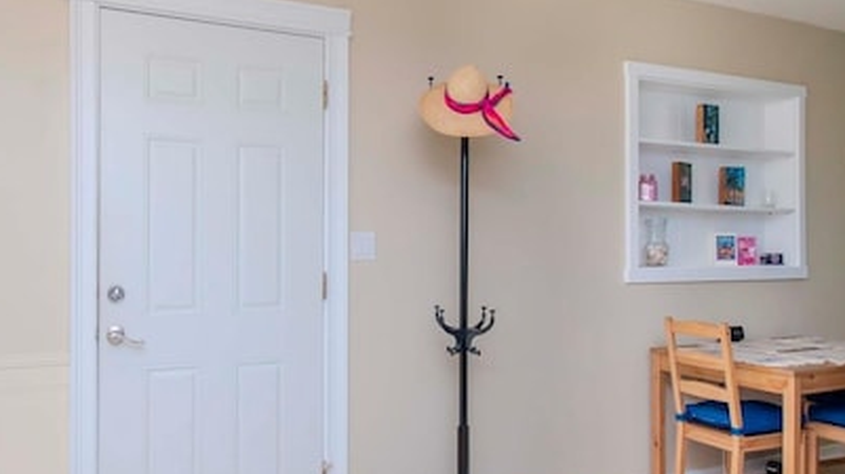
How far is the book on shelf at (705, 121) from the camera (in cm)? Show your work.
Edge pixels: (707, 102), (707, 144)
True size ≈ 22.4 cm
Size in the image = 144 - 102 = 42 px
Focal length ≈ 660 px
Depth = focal length * true size / size in the image = 660 * 22.4 / 42 = 352.0 cm
